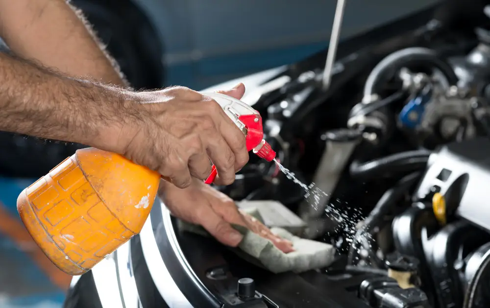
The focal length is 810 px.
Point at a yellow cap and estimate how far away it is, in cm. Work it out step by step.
Position in the image: (439, 207)
Edge pixels: (437, 192), (442, 224)
Apparent size = sqrt((442 - 437)^2 + (224 - 192)^2) = 32 px
True size ≈ 4.7 cm
Distance = focal length * true size / apparent size = 810 * 4.7 / 32 = 119.0 cm
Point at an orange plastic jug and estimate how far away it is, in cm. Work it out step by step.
Position in the image: (87, 207)
Edge pixels: (33, 238), (153, 171)
Apparent size = sqrt((153 - 33)^2 + (238 - 171)^2) = 137 px
True size ≈ 16.6 cm
Distance = focal length * true size / apparent size = 810 * 16.6 / 137 = 98.1 cm
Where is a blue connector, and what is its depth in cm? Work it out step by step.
Position in the image: (414, 110)
Edge pixels: (403, 126), (429, 90)
Apparent size = sqrt((429 - 403)^2 + (126 - 90)^2) = 44 px
True size ≈ 7.8 cm
Distance = focal length * true size / apparent size = 810 * 7.8 / 44 = 143.6 cm
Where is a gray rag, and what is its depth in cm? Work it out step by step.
Position in the image: (271, 252)
Edge pixels: (179, 226), (331, 261)
Apparent size = sqrt((331 - 179)^2 + (261 - 226)^2) = 156 px
True size ≈ 21.6 cm
Distance = focal length * true size / apparent size = 810 * 21.6 / 156 = 112.2 cm
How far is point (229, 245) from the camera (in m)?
1.143
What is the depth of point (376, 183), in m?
1.367
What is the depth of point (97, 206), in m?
0.964
